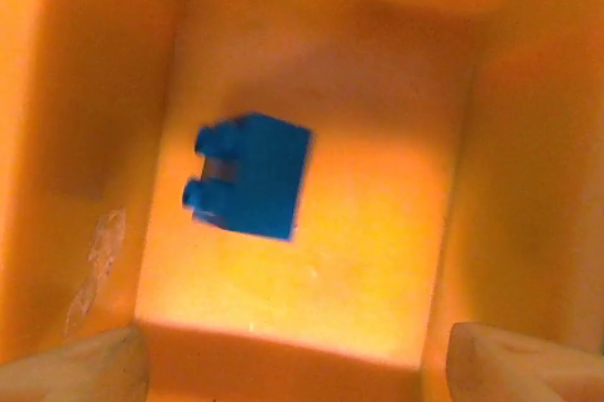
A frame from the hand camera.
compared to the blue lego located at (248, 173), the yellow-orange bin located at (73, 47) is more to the left in this shot.
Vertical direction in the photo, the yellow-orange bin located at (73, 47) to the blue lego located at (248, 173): down.
